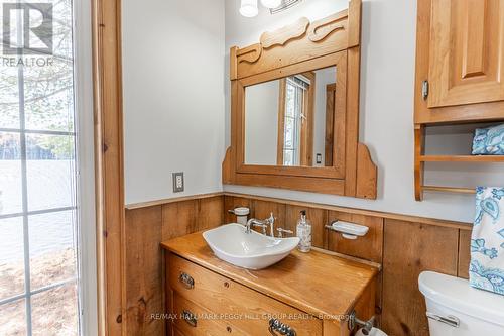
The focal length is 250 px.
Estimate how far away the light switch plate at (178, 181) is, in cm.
149.2
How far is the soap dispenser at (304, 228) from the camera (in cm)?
128.5
